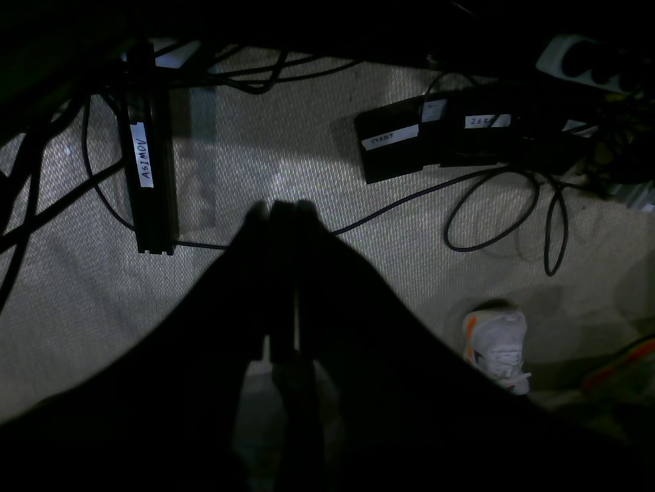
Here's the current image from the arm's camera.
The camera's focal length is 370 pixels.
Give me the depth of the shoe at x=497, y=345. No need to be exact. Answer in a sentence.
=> From the viewpoint of this photo, the shoe at x=497, y=345 is 772 millimetres away.
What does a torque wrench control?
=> How tightly a fastener is turned
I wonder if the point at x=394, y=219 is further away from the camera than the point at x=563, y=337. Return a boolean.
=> false
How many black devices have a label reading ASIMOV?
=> There is one.
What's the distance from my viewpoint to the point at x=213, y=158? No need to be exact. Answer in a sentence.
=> The depth at the point at x=213, y=158 is 555 millimetres.
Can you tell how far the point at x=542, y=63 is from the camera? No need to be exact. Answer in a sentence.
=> Seen from the camera, the point at x=542, y=63 lies at a depth of 465 millimetres.
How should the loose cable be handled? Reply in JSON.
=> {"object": "loose black cable", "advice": "Lift it gently and avoid pulling on its connections"}
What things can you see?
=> Black cables, labelled black boxes, a power strip, a white and orange shoe
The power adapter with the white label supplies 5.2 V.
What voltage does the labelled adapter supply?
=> 5.2 V
